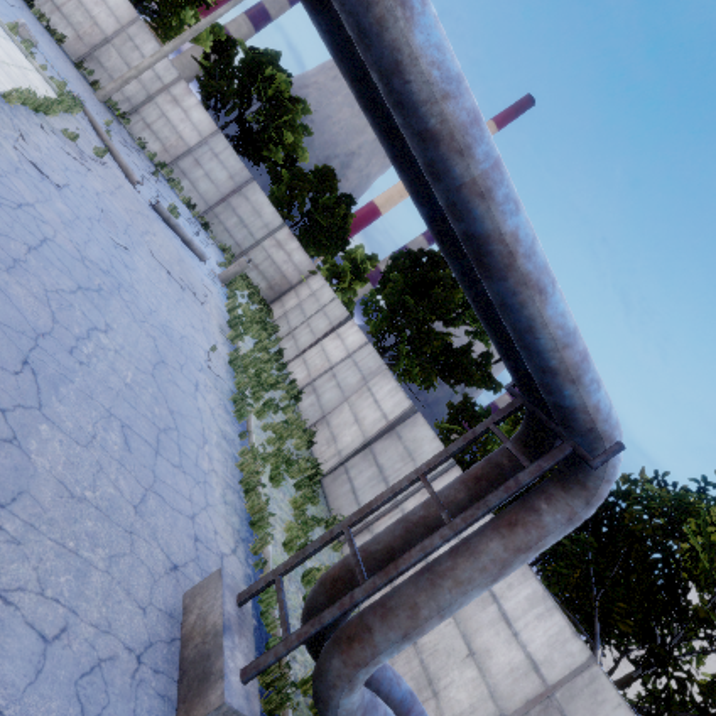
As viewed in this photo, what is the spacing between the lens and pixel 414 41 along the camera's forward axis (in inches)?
140

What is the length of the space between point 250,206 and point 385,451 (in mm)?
18894

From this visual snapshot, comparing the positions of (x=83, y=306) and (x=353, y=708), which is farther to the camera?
(x=83, y=306)

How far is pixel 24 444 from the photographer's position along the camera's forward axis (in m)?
5.97

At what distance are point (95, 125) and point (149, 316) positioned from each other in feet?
37.6

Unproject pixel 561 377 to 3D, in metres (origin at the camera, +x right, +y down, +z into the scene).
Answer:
(1.91, 0.17, 5.00)

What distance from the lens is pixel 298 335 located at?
2625cm

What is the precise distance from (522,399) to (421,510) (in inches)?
72.7

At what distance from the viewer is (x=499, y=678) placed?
9.63m

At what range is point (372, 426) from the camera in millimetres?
17110

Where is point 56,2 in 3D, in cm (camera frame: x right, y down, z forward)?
(-1349, -1599, 2430)

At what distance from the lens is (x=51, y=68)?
19833 millimetres

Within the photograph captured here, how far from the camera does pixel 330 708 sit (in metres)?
6.02

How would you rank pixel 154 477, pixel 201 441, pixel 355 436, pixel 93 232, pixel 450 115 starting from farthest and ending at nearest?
pixel 355 436
pixel 93 232
pixel 201 441
pixel 154 477
pixel 450 115

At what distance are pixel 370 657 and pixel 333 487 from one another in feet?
34.0

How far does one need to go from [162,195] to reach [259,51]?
641 inches

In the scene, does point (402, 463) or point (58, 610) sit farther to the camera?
point (402, 463)

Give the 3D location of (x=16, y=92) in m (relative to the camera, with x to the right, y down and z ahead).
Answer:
(-7.94, -6.21, 12.68)

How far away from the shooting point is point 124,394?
28.9 feet

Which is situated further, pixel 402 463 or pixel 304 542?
pixel 402 463

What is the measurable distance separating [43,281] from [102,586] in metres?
5.29

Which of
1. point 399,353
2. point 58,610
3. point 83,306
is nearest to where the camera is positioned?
point 58,610

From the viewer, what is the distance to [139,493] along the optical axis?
738 cm
